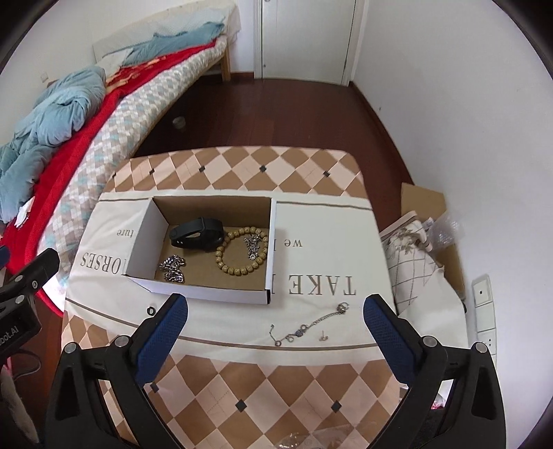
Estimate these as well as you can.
[request] distance camera the spot at pixel (257, 142)
[A] 112.7 centimetres
[B] 46.4 centimetres
[C] 72.3 centimetres
[D] 175.7 centimetres
[reply] [A]
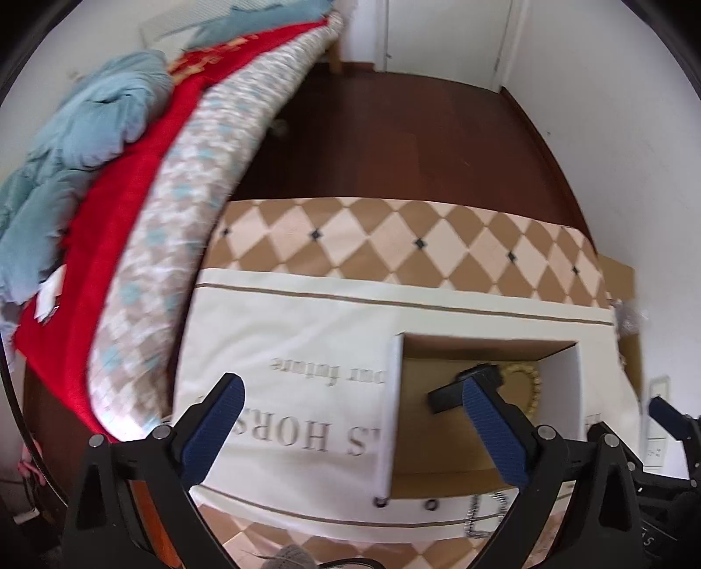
[request] distance camera the spot at pixel (259, 162)
[A] 72.3 centimetres
[B] 51.5 centimetres
[C] 101.5 centimetres
[D] 36.7 centimetres
[reply] [C]
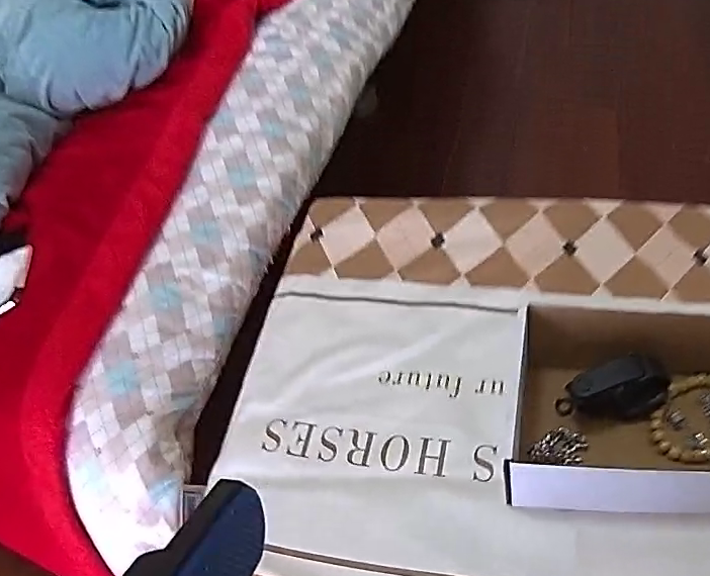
[request] distance camera the spot at pixel (253, 263)
[A] 111.4 centimetres
[B] 64.5 centimetres
[reply] [B]
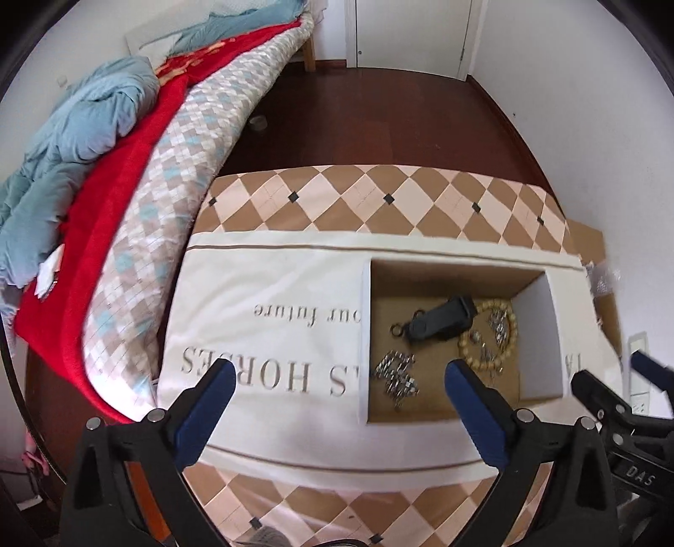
[request] distance camera the spot at pixel (350, 373)
[A] 23.0 centimetres
[B] 50.6 centimetres
[reply] [A]
